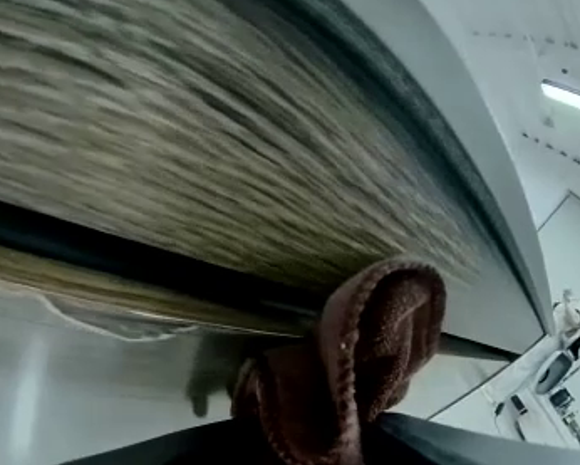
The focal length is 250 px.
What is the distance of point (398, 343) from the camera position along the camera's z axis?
8.8cm

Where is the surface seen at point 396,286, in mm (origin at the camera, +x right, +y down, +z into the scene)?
(41, 20, 91)

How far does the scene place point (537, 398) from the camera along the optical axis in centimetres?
164.6

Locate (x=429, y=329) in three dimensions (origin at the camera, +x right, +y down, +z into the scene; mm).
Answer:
(61, 40, 95)

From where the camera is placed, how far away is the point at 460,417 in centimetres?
113.4

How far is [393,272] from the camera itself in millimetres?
90

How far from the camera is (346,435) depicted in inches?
2.49

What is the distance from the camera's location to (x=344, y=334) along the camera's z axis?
3.01 inches

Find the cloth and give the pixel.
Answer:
[351,366]

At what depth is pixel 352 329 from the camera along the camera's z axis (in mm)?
77

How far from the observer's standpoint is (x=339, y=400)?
69 millimetres
